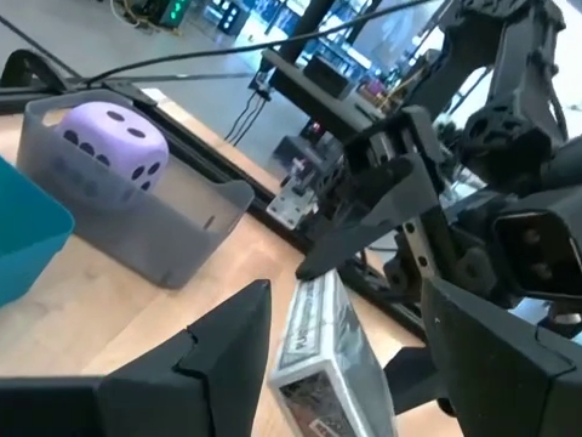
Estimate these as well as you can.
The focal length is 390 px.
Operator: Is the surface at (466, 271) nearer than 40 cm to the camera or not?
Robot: Yes
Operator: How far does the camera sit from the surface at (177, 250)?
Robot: Looking through the camera, the surface at (177, 250) is about 34.7 cm away.
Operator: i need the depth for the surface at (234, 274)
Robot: The surface at (234, 274) lies at roughly 44.9 cm from the camera.
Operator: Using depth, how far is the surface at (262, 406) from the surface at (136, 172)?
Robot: Measured point to point, the surface at (262, 406) and the surface at (136, 172) are 24.2 cm apart.
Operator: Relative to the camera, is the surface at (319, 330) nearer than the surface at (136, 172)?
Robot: Yes
